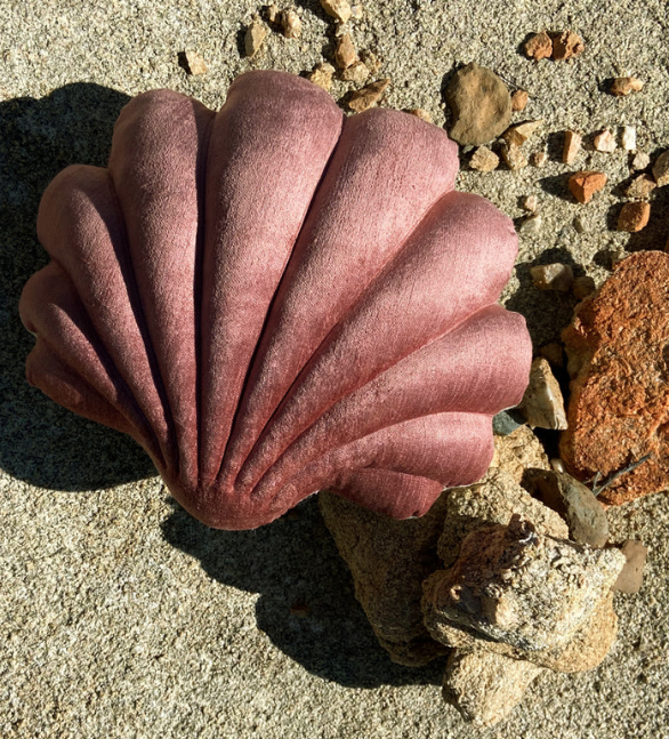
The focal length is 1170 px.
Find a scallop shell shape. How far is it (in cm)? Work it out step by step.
Location: (277, 302)
Edges: (38, 219), (524, 384)
Apparent size = sqrt((524 - 38)**2 + (384 - 219)**2) = 513 px
True size ~ 37.0 cm
Depth = focal length * true size / apparent size = 1170 * 37.0 / 513 = 84.4 cm
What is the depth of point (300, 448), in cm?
83.9
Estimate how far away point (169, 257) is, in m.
0.829
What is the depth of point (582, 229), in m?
1.059
